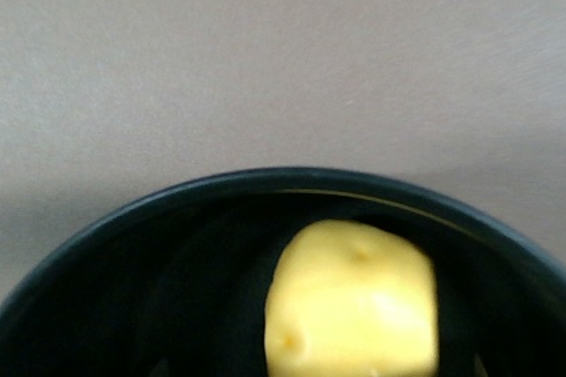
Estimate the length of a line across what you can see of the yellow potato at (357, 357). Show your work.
Real size ≈ 4.9 cm
Opposite edges: (266, 357), (437, 357)
Size in the image = 437 - 266 = 171 px
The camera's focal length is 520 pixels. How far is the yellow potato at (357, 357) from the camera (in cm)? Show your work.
Distance from the camera = focal length · real size / size in the image = 520 · 4.9 / 171 = 14.9 cm
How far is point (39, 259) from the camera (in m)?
0.20
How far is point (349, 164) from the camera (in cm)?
19.4
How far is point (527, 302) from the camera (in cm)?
17.6
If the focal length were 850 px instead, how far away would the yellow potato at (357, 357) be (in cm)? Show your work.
Distance from the camera = focal length · real size / size in the image = 850 · 4.9 / 171 = 24.4 cm
